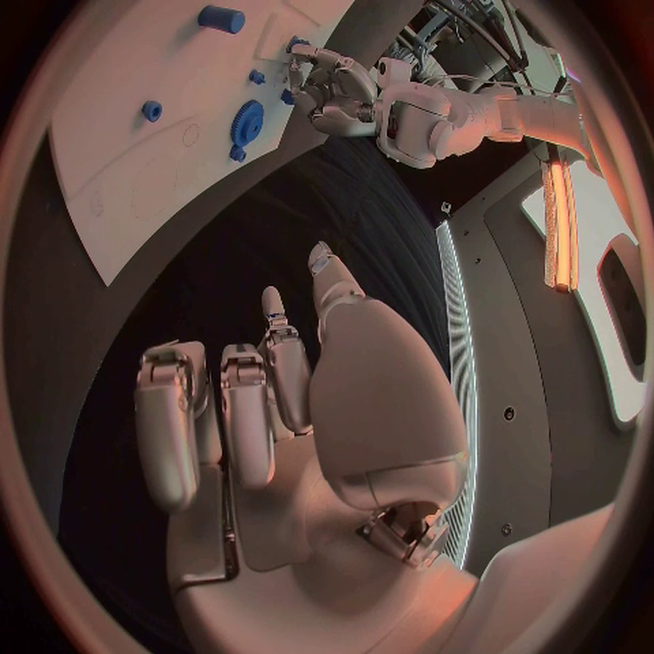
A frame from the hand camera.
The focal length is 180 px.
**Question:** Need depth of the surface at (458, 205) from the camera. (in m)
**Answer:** 2.24 meters

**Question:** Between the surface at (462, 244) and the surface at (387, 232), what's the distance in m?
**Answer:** 1.48 meters

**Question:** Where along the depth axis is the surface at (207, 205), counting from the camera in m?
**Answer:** 0.27 meters

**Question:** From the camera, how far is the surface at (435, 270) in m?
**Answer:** 1.87 meters

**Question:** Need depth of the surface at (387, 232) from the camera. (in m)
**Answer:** 1.40 meters

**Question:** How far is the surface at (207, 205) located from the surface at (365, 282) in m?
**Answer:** 0.89 meters

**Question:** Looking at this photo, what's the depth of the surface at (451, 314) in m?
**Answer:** 1.67 meters

